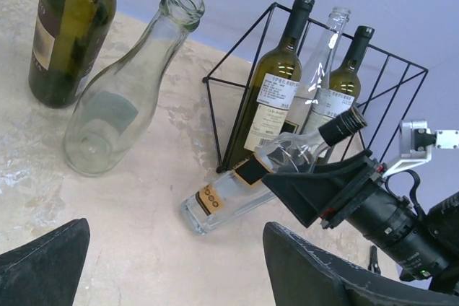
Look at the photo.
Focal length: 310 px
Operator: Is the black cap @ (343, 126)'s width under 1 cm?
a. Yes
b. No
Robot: b
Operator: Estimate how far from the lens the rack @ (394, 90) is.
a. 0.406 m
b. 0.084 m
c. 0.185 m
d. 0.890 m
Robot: d
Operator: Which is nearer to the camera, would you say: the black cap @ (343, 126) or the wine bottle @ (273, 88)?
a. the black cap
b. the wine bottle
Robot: a
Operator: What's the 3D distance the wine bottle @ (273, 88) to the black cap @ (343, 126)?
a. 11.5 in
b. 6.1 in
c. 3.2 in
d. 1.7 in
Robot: b
